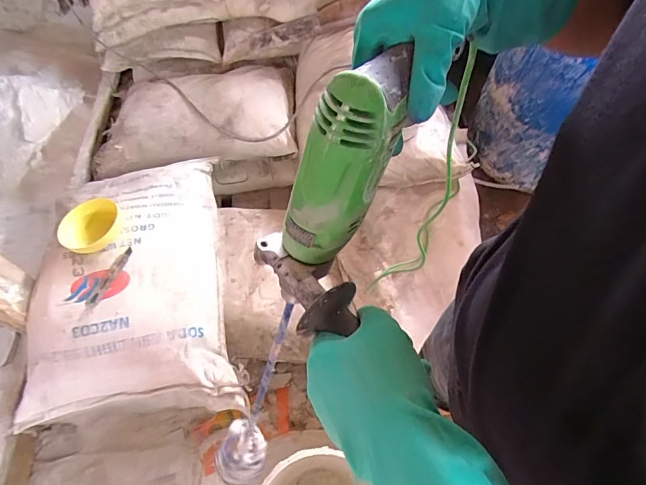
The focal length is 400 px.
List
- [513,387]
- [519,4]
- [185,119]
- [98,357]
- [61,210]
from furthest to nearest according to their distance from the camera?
[185,119] → [61,210] → [98,357] → [519,4] → [513,387]

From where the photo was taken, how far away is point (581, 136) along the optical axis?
0.874 ft

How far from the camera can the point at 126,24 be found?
4.512ft

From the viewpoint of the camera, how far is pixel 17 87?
5.005ft

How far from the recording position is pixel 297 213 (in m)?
0.348

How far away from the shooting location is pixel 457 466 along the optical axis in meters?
0.224

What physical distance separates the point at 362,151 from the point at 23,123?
1.836 meters

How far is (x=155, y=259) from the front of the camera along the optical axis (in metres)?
0.958

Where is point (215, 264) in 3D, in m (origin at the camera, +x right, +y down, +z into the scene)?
(-0.284, 0.059, 1.059)

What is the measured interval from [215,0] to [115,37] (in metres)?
0.375

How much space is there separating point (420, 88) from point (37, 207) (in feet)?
5.627

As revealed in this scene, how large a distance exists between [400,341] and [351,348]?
3.6 cm

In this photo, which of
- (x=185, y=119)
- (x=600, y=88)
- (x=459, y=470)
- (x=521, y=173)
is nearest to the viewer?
(x=459, y=470)

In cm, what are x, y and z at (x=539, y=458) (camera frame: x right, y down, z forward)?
(15.6, 15.6, 28.8)

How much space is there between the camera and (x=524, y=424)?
30.2 centimetres

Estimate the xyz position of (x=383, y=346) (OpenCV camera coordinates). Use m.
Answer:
(0.042, 0.073, 0.280)

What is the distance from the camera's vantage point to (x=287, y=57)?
63.26 inches

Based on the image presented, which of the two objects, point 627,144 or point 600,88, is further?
point 600,88

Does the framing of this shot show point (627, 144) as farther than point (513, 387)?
No

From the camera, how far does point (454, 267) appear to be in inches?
45.47

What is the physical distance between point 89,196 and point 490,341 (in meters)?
1.133

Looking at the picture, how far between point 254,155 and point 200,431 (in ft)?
2.969

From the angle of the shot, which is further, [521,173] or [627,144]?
[521,173]
